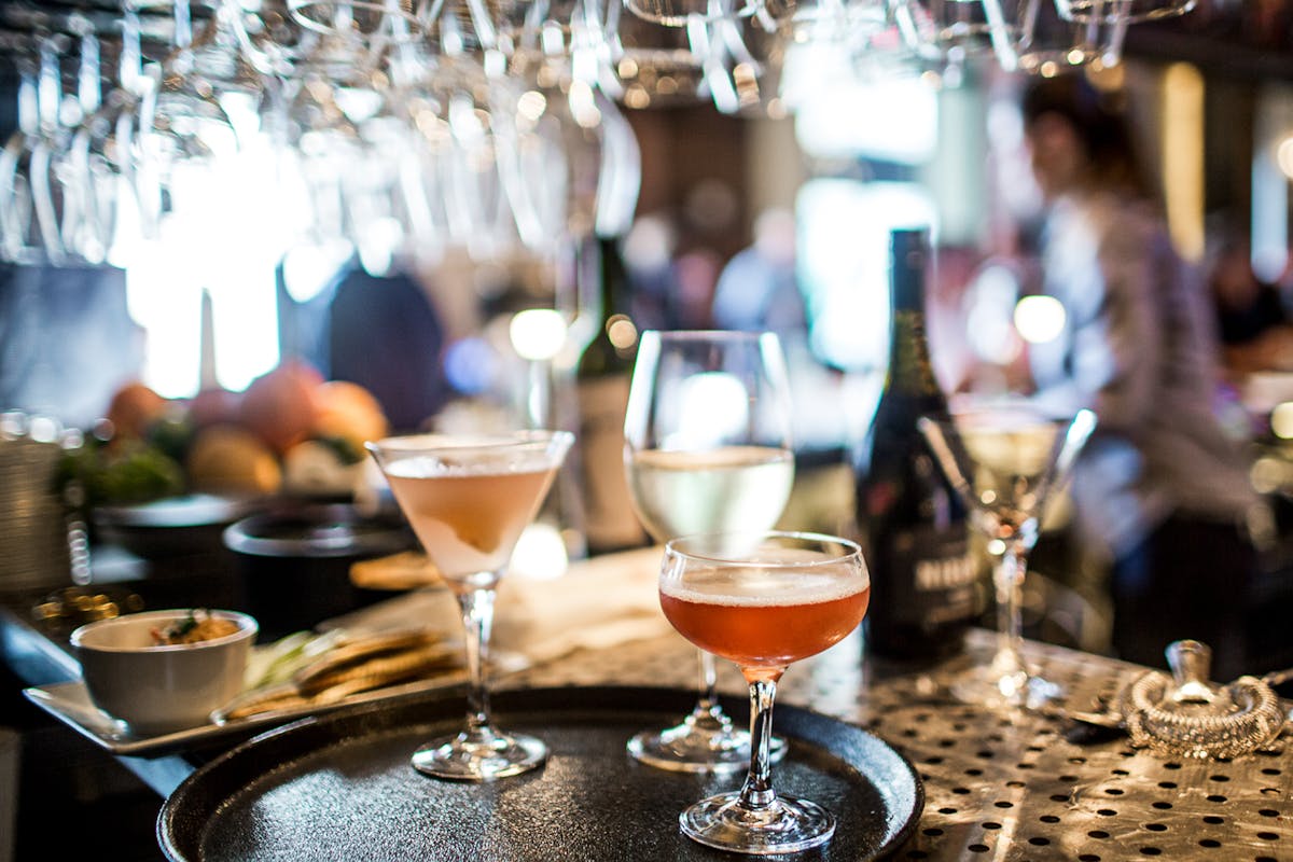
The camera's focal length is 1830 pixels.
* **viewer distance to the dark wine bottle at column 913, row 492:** 119.5 centimetres
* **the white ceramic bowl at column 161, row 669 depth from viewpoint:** 100.8 centimetres
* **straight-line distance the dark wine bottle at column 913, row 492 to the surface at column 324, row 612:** 40.8 centimetres
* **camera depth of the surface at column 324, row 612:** 125.0 centimetres
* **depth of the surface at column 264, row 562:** 123.4 centimetres
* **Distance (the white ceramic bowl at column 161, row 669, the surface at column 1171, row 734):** 55.3 centimetres
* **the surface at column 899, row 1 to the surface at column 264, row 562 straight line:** 56.1 centimetres
